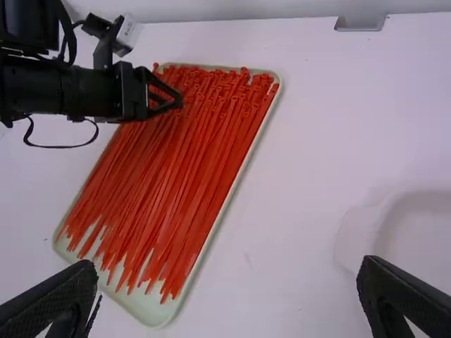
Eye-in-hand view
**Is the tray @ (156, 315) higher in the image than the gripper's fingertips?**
No.

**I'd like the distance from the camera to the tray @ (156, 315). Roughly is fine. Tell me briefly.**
About 32 centimetres from the camera.

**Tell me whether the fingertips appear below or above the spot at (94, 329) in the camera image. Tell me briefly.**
In the camera image, the fingertips are above the spot at (94, 329).

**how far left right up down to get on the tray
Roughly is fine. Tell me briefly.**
Shift it 8 centimetres left and 22 centimetres down.

